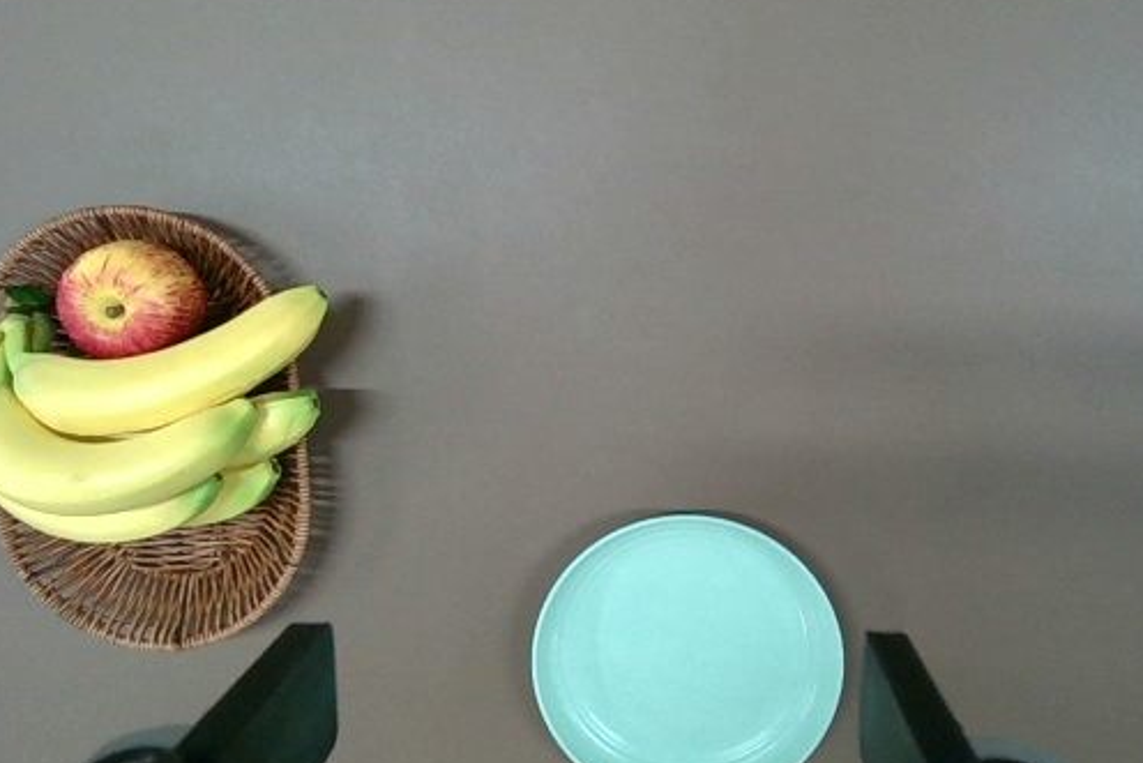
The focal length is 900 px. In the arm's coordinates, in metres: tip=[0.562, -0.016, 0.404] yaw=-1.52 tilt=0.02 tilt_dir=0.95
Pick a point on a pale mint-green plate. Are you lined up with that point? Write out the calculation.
Pale mint-green plate: pixel (687, 651)
Spot straight below the gripper: (654, 394)
Offset right in the picture ≈ 0.019 m
Offset up in the picture ≈ -0.171 m
Picture right, in the arm's axes = (cos(yaw), sin(yaw)) = (cos(-1.52), sin(-1.52)) = (0.051, -0.999)
Picture up, in the arm's axes = (-sin(yaw), cos(yaw)) = (0.999, 0.051)
Move = offset right × picture right + offset up × picture up = 0.019 × (0.051, -0.999) + (-0.171) × (0.999, 0.051) = (-0.170, -0.028) m
Goal = tip + move = (0.562, -0.016) + (-0.170, -0.028) = (0.392, -0.044) m
Distance to move = √((-0.170)² + (-0.028)²) = 0.172 m
Lined up (within 0.02 m)? 0.172 ≥ 0.02, so no
